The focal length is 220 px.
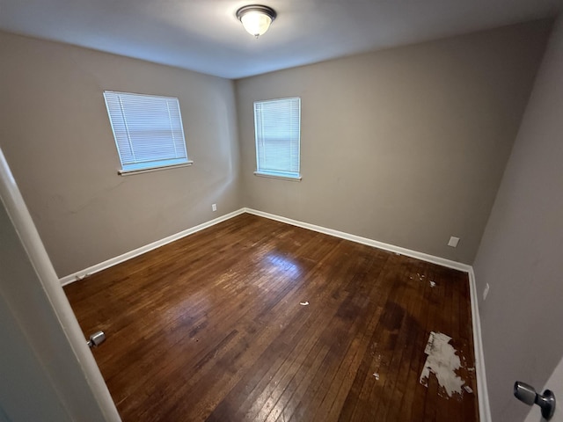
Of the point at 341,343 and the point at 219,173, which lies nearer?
the point at 341,343

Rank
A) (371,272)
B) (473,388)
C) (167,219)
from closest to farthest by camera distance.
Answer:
1. (473,388)
2. (371,272)
3. (167,219)

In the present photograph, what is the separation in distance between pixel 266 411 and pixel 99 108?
10.1 feet

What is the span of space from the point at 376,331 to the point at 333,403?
2.19 feet

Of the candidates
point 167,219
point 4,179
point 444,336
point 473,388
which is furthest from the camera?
point 167,219

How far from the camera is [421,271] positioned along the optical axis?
2510 millimetres

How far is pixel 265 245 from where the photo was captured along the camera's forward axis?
10.2 ft

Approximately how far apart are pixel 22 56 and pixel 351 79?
10.2 ft

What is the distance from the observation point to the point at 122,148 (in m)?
2.60

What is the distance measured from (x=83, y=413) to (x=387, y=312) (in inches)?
80.5

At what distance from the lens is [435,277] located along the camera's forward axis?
240 centimetres

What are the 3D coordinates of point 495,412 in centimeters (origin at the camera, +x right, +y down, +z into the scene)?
(110, 103, 115)

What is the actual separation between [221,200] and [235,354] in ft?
8.84

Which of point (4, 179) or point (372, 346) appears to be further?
point (372, 346)

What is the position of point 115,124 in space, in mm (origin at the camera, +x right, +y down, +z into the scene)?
(-1844, -963, 2488)

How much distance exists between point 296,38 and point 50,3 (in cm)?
173

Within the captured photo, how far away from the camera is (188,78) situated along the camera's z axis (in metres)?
3.04

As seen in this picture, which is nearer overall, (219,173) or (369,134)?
(369,134)

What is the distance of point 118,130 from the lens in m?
2.52

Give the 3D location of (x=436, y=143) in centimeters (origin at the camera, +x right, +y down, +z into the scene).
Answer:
(162, -70, 234)

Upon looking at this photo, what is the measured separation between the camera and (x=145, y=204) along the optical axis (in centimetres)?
291

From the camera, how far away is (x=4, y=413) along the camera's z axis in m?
0.39

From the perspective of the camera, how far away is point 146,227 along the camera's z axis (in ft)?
9.71
